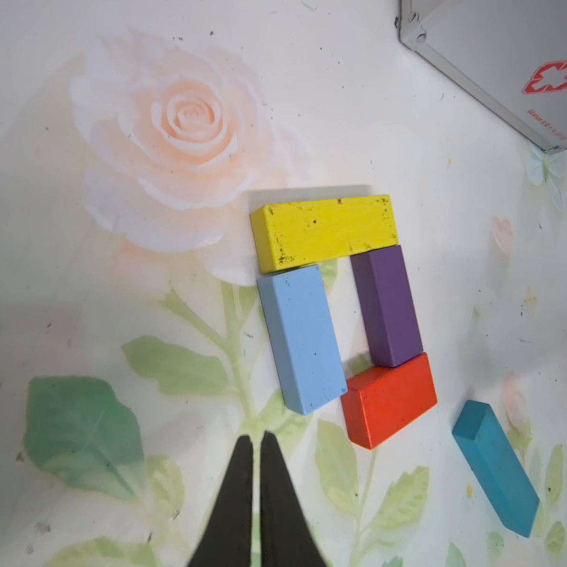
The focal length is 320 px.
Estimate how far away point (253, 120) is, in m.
0.17
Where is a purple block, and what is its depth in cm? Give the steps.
Location: (378, 266)
Endpoints: (362, 313), (413, 302)
Size in the image = sqrt((413 - 362)**2 + (313 - 302)**2) = 52 px
Actual size ~ 3.1 cm
Distance from the camera = focal length * actual size / size in the image = 320 * 3.1 / 52 = 19.1 cm
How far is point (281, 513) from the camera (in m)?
0.07
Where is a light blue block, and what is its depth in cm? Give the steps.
Location: (293, 296)
Endpoints: (271, 348), (334, 334)
Size in the image = sqrt((334 - 271)**2 + (348 - 334)**2) = 65 px
Actual size ~ 3.2 cm
Distance from the camera = focal length * actual size / size in the image = 320 * 3.2 / 65 = 15.8 cm
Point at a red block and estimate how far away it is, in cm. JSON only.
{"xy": [388, 396], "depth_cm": 17.1}
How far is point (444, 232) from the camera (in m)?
0.24
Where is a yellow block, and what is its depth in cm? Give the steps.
Location: (305, 233)
Endpoints: (319, 201), (330, 258)
Size in the image = sqrt((330 - 319)**2 + (258 - 201)**2) = 58 px
Actual size ~ 2.8 cm
Distance from the camera = focal length * actual size / size in the image = 320 * 2.8 / 58 = 15.4 cm
